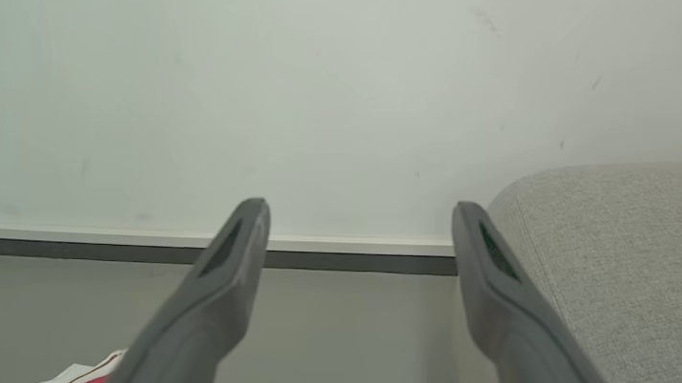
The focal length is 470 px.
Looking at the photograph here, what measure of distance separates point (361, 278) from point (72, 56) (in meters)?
0.574

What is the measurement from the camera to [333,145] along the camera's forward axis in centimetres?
72.2

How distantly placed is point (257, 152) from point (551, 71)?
452mm

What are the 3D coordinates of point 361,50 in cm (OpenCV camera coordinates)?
(2.7, -19.6, 64.0)

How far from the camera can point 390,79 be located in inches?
25.83

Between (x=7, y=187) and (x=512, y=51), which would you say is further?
(x=7, y=187)

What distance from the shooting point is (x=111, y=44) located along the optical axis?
2.236 feet

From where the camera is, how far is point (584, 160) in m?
0.674

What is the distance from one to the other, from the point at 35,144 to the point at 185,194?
0.258m

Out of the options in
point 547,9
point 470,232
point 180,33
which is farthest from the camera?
point 180,33

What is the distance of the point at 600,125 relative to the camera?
651 millimetres

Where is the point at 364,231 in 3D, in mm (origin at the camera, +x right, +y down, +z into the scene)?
(39, 69, 797)

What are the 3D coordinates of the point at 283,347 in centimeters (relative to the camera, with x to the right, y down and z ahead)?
(-8.7, 23.4, 70.6)

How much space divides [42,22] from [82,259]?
0.440m

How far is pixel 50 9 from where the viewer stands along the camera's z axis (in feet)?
2.183

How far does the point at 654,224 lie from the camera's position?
333 mm

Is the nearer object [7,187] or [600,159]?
[600,159]

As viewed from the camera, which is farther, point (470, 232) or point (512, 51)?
point (512, 51)

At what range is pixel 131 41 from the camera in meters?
0.676

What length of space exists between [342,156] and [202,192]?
25.2cm

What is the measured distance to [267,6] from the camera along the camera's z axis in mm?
627

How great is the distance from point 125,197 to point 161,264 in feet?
0.475

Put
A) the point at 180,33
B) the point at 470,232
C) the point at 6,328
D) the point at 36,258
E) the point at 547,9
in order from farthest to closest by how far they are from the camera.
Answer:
the point at 36,258 → the point at 6,328 → the point at 180,33 → the point at 547,9 → the point at 470,232
